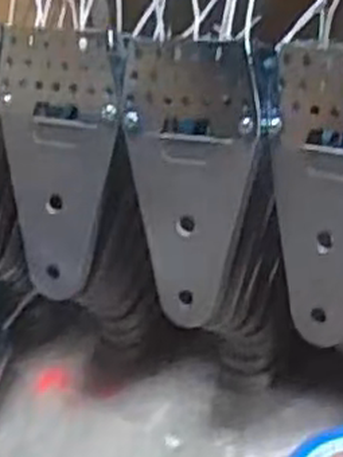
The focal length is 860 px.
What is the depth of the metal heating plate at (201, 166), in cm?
40.6
